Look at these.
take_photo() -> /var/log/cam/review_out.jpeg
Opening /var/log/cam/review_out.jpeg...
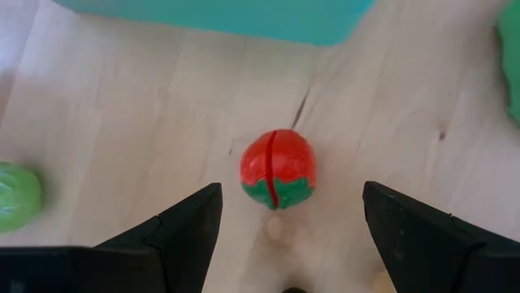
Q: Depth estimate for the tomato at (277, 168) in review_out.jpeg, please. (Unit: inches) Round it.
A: approx. 5 inches
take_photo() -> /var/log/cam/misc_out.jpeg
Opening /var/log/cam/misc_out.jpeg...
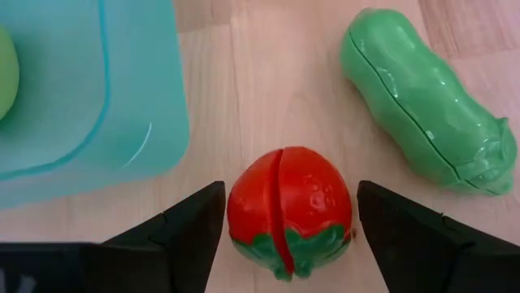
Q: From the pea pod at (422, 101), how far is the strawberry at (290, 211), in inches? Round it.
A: approx. 2 inches
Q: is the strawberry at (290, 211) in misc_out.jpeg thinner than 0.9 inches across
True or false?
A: false
